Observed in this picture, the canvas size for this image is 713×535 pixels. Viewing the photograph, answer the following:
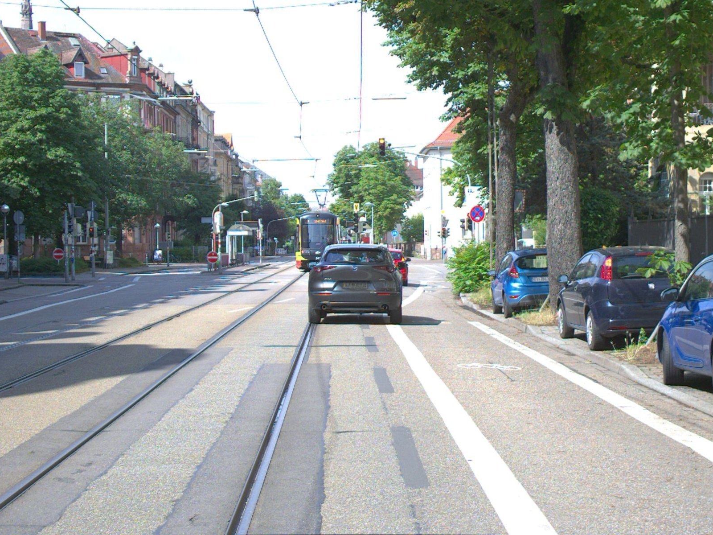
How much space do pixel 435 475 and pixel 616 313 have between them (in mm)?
12233

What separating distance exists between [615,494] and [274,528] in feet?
7.93

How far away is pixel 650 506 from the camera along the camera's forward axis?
357 inches

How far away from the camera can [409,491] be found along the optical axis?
9.48m

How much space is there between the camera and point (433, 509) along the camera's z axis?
885 centimetres

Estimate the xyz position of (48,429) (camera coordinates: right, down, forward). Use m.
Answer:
(-2.53, 1.32, 12.54)

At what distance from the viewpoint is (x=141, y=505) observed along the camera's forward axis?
890 centimetres

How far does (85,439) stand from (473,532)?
4760 millimetres

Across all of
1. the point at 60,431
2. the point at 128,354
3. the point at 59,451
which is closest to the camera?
the point at 59,451

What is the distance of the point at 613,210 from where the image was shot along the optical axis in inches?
2012

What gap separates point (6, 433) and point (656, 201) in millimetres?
44376

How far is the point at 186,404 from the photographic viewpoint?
14.6m

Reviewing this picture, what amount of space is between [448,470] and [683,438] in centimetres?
283

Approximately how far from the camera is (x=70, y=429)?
41.3 ft

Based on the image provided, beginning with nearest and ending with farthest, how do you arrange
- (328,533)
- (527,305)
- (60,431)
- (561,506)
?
(328,533), (561,506), (60,431), (527,305)

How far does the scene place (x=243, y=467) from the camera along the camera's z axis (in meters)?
10.4

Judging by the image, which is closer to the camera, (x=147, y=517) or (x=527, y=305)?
(x=147, y=517)

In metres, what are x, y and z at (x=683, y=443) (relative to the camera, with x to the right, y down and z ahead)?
(2.55, 1.36, 11.93)

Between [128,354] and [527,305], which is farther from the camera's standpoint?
[527,305]

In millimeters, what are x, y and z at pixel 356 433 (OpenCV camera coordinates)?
(0, 1326, 12323)

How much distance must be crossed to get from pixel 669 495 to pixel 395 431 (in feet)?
11.1

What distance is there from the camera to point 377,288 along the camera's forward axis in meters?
28.5

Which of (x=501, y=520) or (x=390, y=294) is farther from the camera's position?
(x=390, y=294)
